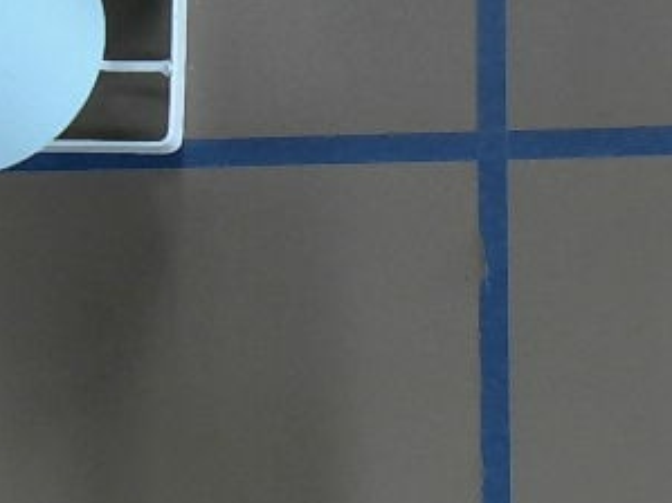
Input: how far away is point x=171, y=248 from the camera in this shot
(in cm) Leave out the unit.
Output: 35.7
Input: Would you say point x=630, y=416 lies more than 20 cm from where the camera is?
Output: yes
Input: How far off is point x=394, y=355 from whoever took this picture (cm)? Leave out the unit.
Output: 34.7
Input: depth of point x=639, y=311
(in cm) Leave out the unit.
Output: 34.1
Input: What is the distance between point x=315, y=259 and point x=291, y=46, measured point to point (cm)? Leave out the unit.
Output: 7.3
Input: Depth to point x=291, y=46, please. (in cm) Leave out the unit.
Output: 35.7
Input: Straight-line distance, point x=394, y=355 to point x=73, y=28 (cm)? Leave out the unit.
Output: 15.0
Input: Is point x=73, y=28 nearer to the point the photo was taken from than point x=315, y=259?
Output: yes
